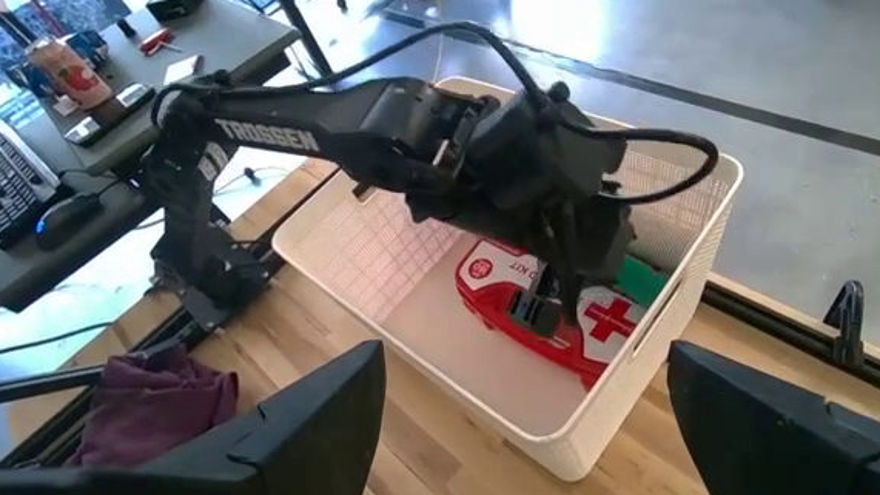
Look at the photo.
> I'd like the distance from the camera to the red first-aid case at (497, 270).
59.0 cm.
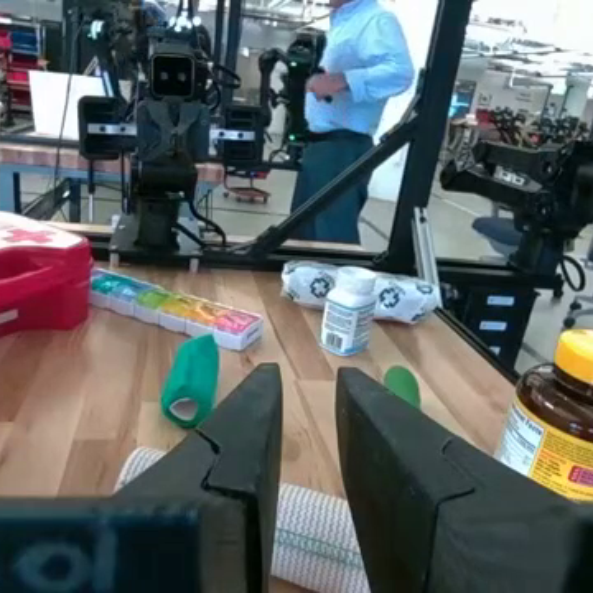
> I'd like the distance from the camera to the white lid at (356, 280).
55.1 cm.
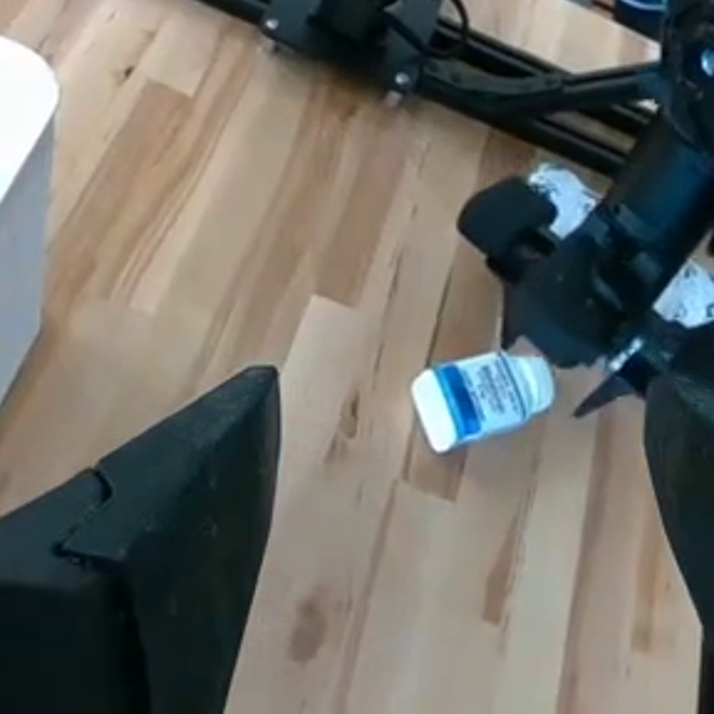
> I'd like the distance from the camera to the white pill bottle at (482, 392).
48.6 cm.
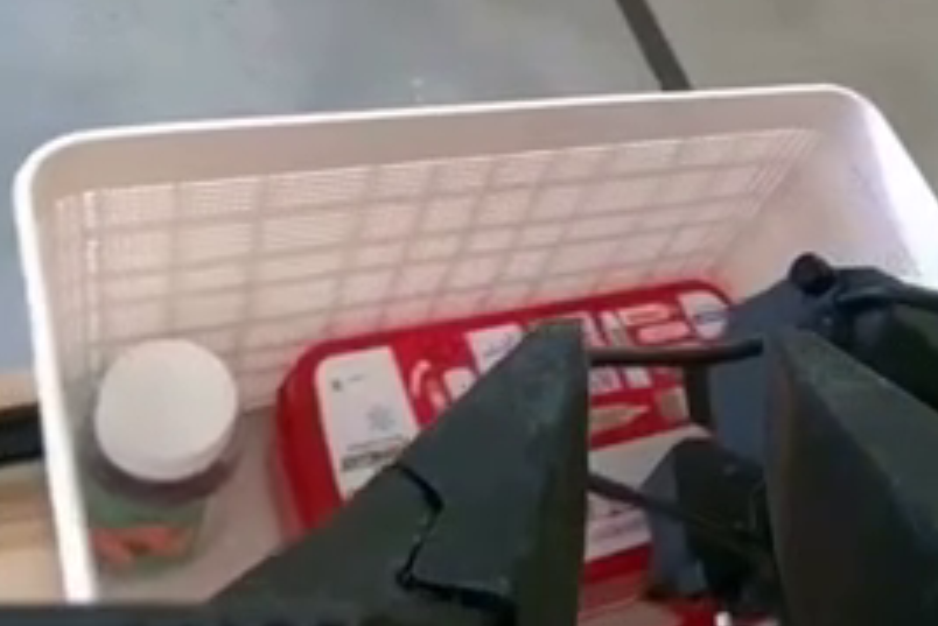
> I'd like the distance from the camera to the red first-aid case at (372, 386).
49.8 cm.
